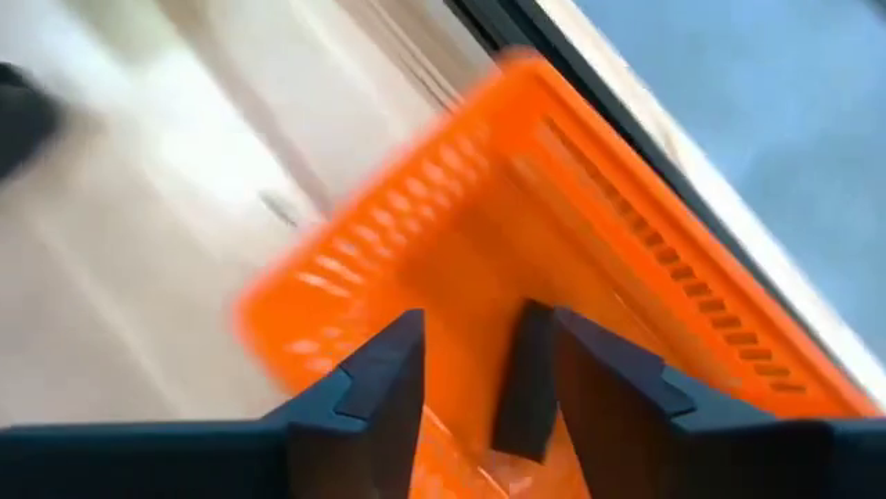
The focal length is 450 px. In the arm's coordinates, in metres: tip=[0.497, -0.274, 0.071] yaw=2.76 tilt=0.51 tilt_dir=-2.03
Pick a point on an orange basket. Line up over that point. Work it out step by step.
Orange basket: at (521, 209)
Where the gripper would land: (472, 322)
Error right in the image: about 0.019 m
Error up in the image: about 0.043 m
Image right, in the arm's axes = (cos(yaw), sin(yaw)) = (cos(2.76), sin(2.76)) = (-0.928, 0.372)
Image up, in the arm's axes = (-sin(yaw), cos(yaw)) = (-0.372, -0.928)
Move = error right * image right + error up * image up = 0.019 * (-0.928, 0.372) + 0.043 * (-0.372, -0.928) = (-0.034, -0.033) m
Target = tip + move = (0.497, -0.274) + (-0.034, -0.033) = (0.463, -0.307) m
Length of the move = sqrt((-0.034)^2 + (-0.033)^2) = 0.047 m
Lined up to begin with (within 0.02 m)? 0.047 >= 0.02, so no
